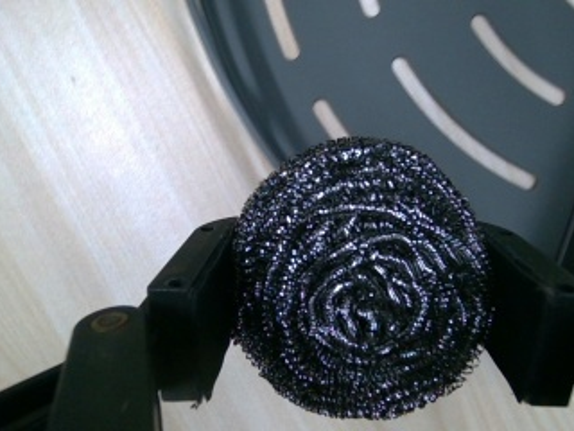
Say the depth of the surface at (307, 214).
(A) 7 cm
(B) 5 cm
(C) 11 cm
A
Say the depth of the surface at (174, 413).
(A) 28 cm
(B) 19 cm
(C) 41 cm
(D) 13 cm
B
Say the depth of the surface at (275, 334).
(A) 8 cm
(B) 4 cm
A
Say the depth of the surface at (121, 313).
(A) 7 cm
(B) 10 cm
A
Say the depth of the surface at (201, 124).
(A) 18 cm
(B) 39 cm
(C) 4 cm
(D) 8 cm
A
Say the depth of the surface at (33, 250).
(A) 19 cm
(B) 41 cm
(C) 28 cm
A
